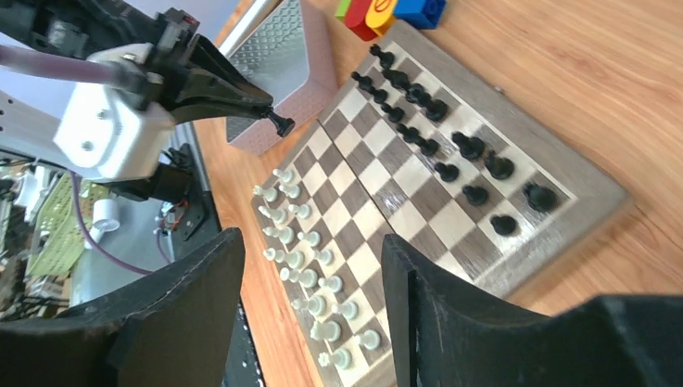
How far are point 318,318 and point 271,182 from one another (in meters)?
0.187

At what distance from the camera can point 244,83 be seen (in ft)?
1.095

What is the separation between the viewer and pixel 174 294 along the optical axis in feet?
0.274

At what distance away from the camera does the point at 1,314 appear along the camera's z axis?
236.4cm

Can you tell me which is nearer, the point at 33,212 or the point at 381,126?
the point at 381,126

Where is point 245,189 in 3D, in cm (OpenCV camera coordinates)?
(-14.3, -0.6, 58.4)

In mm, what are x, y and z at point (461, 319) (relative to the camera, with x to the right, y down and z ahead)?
(19, 20, 63)

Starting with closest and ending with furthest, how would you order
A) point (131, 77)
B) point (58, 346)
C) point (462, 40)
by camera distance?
point (58, 346), point (131, 77), point (462, 40)

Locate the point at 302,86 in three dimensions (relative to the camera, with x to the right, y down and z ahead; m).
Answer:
(-0.047, -0.127, 0.473)

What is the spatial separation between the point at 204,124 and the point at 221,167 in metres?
0.131

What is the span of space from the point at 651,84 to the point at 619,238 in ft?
0.363

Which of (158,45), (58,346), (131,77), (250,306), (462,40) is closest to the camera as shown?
(58,346)

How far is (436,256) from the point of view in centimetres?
32.7

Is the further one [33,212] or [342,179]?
[33,212]

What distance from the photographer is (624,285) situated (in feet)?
0.862

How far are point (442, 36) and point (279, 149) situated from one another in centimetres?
25.8

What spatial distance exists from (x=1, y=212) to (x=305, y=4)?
15.148 feet

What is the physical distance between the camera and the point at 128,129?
0.188 metres

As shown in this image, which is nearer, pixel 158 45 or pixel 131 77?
pixel 131 77

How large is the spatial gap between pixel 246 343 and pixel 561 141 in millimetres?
409

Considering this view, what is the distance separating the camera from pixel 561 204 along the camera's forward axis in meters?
0.277

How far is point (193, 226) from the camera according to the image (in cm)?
64.5

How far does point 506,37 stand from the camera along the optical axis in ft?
1.202
